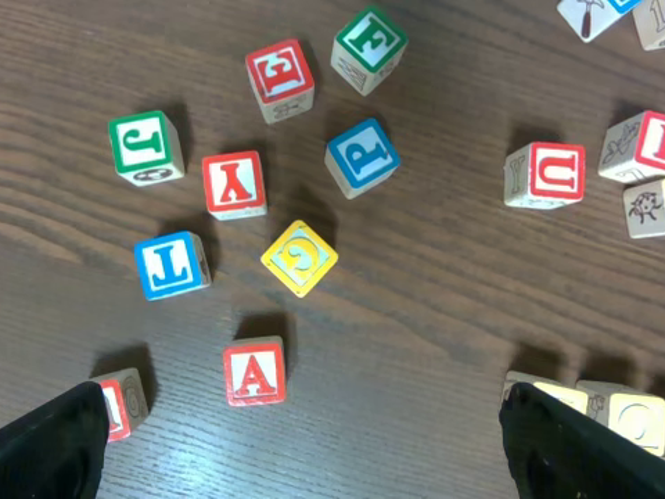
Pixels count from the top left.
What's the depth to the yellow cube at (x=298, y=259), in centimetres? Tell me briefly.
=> Looking through the camera, the yellow cube at (x=298, y=259) is about 23.4 centimetres away.
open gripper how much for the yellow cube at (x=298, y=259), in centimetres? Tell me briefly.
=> The estimated width of the yellow cube at (x=298, y=259) is 3.0 centimetres.
